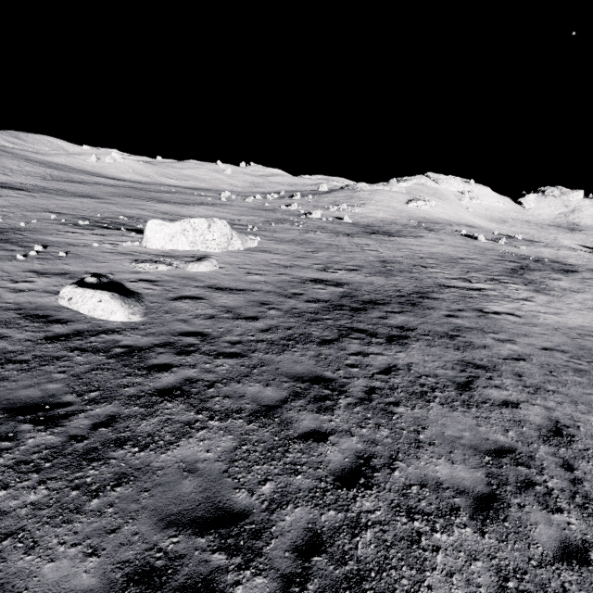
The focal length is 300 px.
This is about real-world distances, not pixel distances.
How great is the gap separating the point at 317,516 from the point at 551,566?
3.32m

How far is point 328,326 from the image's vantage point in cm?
1127

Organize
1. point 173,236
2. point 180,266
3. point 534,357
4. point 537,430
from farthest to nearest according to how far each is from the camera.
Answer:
point 173,236, point 180,266, point 534,357, point 537,430

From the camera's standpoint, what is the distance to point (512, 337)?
13.0 m

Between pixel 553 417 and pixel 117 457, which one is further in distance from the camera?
pixel 553 417

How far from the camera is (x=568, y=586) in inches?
155

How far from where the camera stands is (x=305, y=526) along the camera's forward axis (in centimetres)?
416

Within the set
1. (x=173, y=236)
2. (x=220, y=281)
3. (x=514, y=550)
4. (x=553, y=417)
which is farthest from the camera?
(x=173, y=236)

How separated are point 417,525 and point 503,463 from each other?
2.75m

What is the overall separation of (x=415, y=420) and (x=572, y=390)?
255 inches

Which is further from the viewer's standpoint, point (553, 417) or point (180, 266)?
point (180, 266)

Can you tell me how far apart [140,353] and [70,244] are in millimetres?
12931

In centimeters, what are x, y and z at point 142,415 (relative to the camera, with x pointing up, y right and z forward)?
(-230, -298, 572)

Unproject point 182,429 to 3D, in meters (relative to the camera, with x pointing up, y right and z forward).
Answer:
(-2.48, -2.11, 5.52)

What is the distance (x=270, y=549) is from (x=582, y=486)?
6.06m

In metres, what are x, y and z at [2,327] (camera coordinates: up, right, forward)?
(-0.85, -8.05, 8.12)

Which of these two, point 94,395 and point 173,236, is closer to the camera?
point 94,395

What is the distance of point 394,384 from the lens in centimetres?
804

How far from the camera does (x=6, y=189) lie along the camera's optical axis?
3077 centimetres

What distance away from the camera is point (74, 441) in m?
4.97

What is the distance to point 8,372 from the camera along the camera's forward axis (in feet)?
21.1

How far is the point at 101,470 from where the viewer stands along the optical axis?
4.54 meters

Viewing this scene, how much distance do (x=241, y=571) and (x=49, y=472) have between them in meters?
3.19
